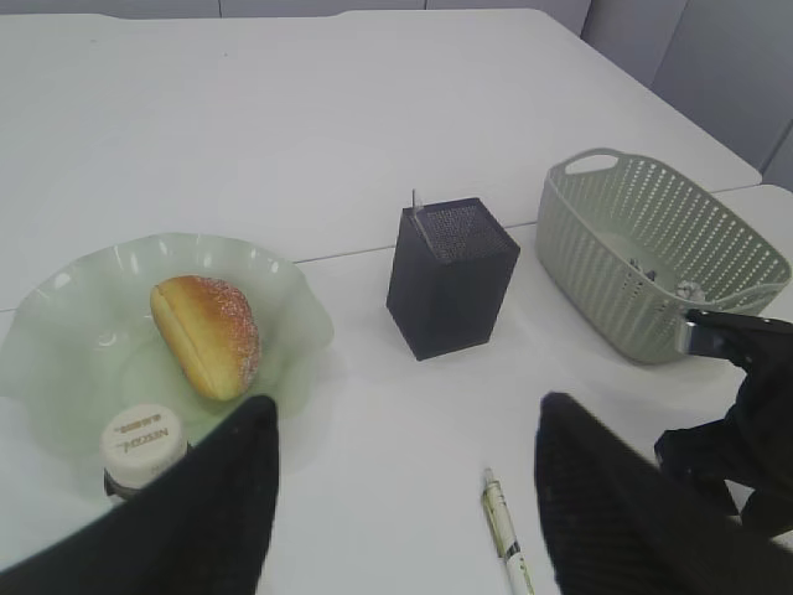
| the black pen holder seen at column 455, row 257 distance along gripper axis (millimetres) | 321 |
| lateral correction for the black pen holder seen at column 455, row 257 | right |
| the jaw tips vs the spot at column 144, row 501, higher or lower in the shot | higher |
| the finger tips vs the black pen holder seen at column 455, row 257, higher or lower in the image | lower |
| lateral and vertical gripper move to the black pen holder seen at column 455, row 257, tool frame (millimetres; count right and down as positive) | [38, 75] |
